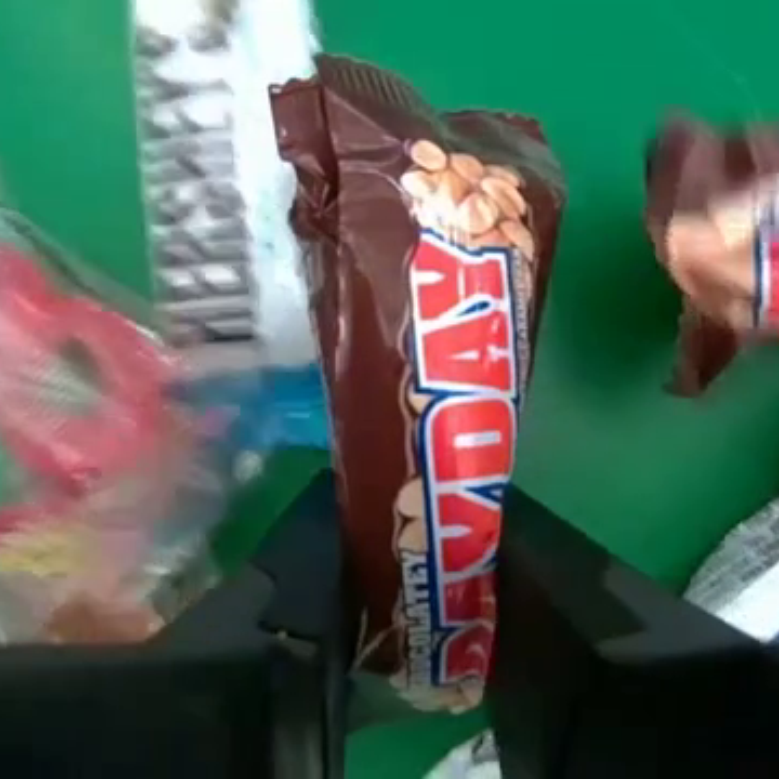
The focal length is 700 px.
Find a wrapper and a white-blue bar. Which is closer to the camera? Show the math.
Wrapper: at (418, 596), depth ~ 8.1 cm
White-blue bar: at (206, 174), depth ~ 10.7 cm
Depths: 8.1 < 10.7
Closer: wrapper
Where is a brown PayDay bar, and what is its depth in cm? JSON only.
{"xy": [431, 325], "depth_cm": 7.5}
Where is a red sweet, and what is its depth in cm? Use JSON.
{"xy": [42, 390], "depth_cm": 10.0}
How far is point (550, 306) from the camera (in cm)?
11.2
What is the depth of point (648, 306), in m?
0.112
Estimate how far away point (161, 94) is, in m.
0.110
